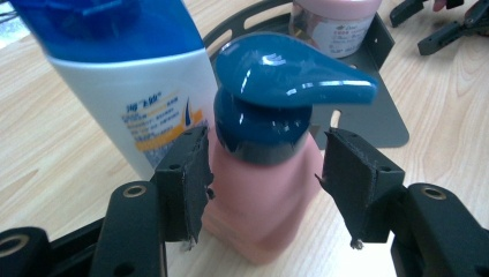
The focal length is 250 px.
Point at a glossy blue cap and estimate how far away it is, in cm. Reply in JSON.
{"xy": [87, 31], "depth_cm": 7.1}
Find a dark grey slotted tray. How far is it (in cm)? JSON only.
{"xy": [374, 120], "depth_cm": 24.8}
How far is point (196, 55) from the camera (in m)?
0.105
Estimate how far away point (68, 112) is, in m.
0.251
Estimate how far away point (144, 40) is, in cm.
8.3
